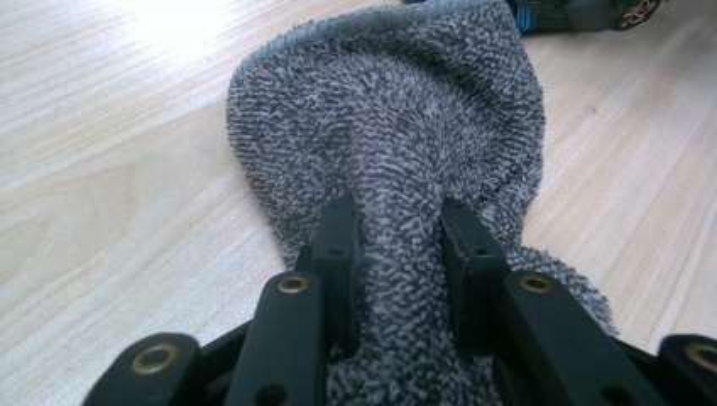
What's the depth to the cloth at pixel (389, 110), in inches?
about 4.0 inches
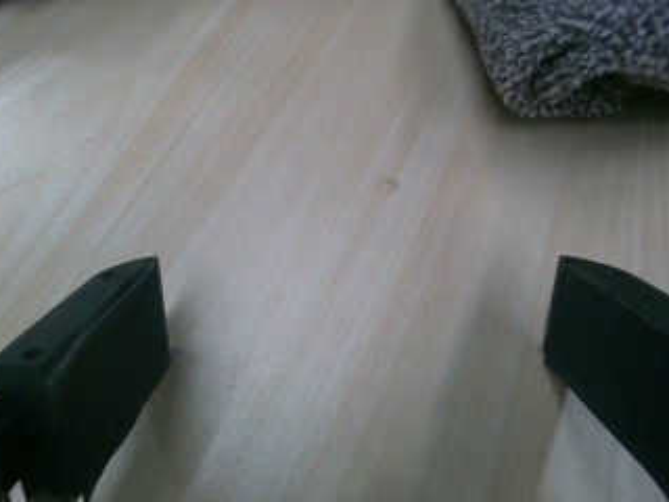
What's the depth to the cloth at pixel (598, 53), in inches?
about 3.8 inches
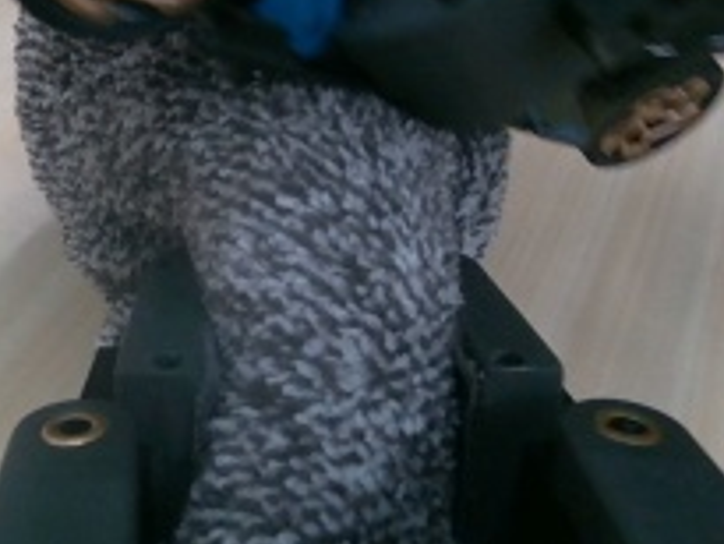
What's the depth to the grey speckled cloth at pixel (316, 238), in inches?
about 2.9 inches
